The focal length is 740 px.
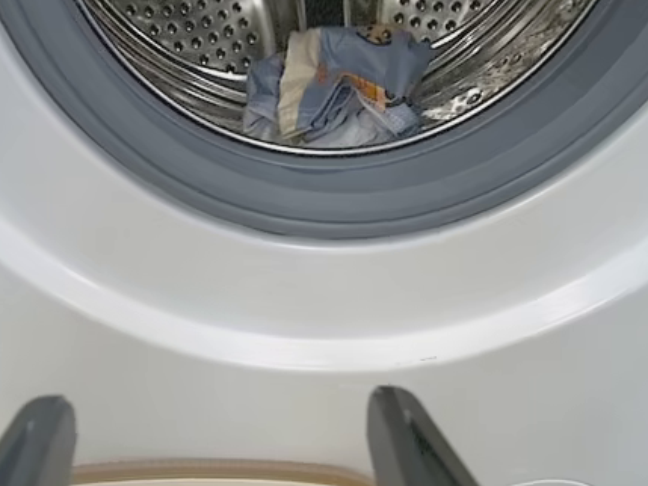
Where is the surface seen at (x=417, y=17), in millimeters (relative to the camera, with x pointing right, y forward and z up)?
(78, 666, 194)

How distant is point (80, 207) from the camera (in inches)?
14.71

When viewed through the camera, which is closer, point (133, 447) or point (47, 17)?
point (47, 17)

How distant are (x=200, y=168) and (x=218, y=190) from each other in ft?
0.050

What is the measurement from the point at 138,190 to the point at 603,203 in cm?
23.8

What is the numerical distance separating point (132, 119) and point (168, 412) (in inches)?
7.11

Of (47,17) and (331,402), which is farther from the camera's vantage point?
(331,402)

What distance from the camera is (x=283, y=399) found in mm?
439

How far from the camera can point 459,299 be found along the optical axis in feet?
1.395

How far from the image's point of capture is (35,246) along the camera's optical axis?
379mm

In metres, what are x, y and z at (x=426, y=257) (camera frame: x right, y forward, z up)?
(0.054, 0.413, -0.008)

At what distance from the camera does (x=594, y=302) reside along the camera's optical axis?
416 mm

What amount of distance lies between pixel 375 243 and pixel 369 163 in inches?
1.69

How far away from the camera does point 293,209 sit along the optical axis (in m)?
0.387

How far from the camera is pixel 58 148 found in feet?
1.164

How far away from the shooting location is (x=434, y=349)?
1.401 ft

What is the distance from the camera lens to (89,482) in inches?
17.22

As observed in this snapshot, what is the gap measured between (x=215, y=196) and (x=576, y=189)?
0.602ft

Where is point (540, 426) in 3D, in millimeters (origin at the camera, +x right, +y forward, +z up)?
(132, 474, -114)

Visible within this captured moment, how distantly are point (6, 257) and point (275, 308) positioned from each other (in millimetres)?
147
